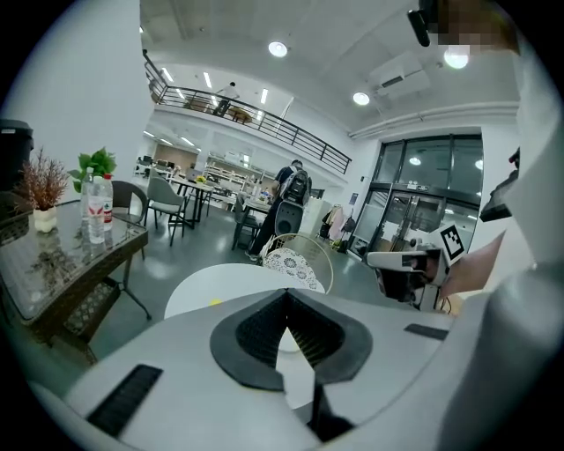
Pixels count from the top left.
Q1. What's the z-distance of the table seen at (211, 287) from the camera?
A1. 36 cm.

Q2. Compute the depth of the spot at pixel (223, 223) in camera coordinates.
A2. 295 cm.

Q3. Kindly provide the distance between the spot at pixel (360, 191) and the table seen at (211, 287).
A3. 538 cm.

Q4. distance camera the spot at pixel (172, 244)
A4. 144 cm.

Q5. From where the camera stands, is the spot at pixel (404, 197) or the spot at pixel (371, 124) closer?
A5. The spot at pixel (404, 197).

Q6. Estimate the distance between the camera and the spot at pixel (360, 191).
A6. 452 cm.

